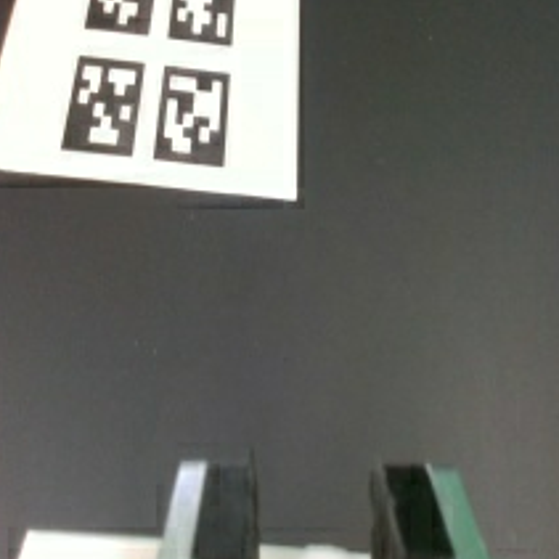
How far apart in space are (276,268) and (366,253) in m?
0.060

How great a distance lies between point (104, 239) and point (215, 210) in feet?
0.231

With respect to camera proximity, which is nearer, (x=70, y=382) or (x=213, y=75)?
(x=70, y=382)

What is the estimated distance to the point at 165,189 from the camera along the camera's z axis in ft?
0.918

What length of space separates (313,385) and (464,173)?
0.144 meters

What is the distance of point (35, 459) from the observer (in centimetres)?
23.2

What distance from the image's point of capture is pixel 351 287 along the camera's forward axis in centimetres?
26.8

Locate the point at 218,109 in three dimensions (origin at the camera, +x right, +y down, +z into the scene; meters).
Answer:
(-0.044, -0.068, 0.299)

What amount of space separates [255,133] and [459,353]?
0.158m

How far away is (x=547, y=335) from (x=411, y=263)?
8.8 cm

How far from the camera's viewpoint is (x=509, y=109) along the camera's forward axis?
12.33 inches

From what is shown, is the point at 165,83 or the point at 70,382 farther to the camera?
the point at 165,83

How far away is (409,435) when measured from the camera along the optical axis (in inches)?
9.63

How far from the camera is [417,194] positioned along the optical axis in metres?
0.289

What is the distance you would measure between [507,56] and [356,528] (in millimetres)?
243

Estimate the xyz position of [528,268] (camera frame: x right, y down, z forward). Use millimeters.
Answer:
(167, -4, 278)

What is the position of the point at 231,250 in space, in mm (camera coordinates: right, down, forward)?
(-31, -11, 271)

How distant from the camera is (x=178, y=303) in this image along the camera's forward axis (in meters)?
0.259

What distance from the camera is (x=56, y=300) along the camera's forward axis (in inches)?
10.09

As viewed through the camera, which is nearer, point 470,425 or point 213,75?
point 470,425

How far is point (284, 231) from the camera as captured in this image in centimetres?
27.6
